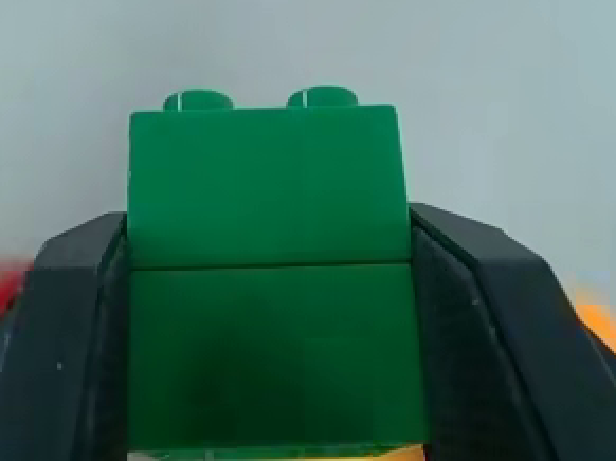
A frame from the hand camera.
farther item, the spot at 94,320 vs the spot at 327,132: The spot at 327,132.
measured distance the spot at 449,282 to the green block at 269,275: 0.8 inches.
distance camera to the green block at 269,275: 3.6 inches.
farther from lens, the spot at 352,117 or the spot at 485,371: The spot at 352,117.
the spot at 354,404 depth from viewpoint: 3.5 inches.
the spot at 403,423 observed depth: 3.5 inches.
